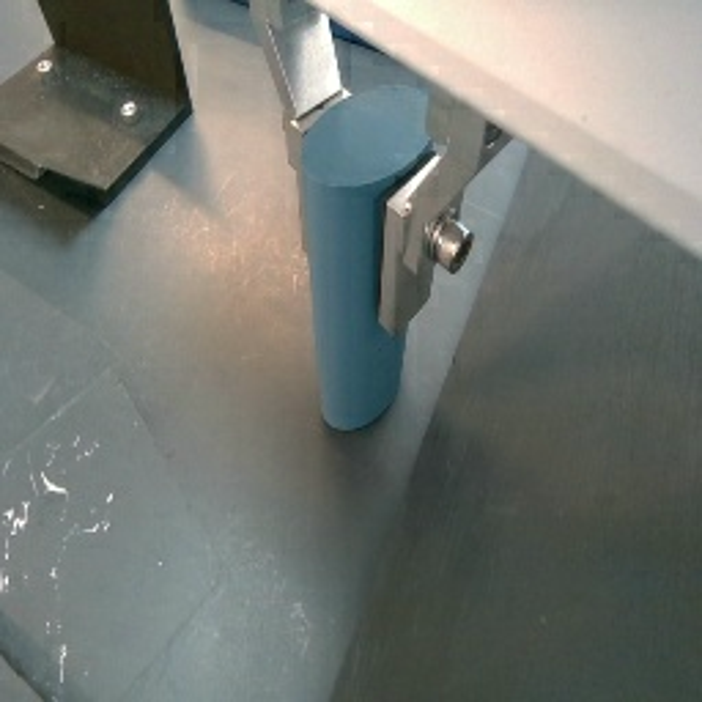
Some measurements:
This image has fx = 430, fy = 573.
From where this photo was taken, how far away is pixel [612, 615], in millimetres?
96

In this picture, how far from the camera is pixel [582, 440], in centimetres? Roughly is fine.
13

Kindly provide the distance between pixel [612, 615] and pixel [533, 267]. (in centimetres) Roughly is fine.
12

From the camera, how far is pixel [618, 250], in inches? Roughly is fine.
6

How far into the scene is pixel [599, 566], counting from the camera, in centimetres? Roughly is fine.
10

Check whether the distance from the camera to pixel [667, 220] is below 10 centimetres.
yes

